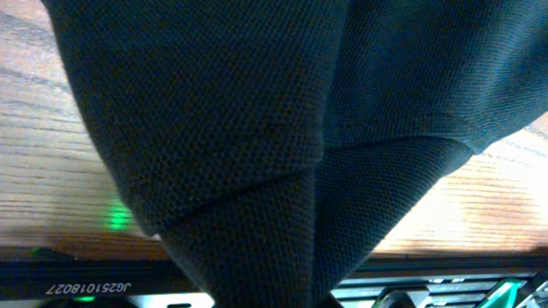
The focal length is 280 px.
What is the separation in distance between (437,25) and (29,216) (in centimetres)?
24.7

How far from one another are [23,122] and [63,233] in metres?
0.078

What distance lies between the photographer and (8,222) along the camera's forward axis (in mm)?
162

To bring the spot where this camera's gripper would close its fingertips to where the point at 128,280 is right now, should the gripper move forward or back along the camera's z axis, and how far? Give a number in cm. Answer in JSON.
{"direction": "forward", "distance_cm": 8.5}

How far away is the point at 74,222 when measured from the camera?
170 mm

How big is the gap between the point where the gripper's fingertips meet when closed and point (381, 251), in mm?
186

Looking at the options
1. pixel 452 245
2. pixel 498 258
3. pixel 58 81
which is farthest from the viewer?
pixel 498 258

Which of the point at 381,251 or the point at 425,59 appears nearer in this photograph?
the point at 425,59

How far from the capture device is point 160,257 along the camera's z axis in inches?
7.86

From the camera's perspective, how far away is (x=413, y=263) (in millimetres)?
254

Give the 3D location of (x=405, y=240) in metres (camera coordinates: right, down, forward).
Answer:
(0.114, 0.076, 0.244)

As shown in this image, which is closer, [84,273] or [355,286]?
[84,273]

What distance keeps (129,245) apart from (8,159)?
85 millimetres

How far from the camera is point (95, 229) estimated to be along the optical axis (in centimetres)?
17.6

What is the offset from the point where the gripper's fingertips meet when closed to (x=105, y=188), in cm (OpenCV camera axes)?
(-9.9, -1.4, 6.6)

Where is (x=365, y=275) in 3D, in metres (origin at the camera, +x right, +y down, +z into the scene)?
(0.075, 0.101, 0.233)

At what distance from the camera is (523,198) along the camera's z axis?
0.242m

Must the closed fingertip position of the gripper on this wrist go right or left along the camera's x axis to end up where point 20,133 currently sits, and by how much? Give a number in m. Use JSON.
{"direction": "left", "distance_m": 0.126}

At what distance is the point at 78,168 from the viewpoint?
151mm

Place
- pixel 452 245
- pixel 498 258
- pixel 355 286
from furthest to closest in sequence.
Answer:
pixel 498 258, pixel 452 245, pixel 355 286

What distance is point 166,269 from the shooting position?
0.194 m

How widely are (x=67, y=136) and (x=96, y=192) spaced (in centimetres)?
3.7

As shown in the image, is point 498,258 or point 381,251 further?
point 498,258

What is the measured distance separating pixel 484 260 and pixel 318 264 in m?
0.287

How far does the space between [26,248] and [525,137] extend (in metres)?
0.349

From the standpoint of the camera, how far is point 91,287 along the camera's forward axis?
170 millimetres

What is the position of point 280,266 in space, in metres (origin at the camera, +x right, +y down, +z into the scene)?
(0.001, 0.025, 0.063)
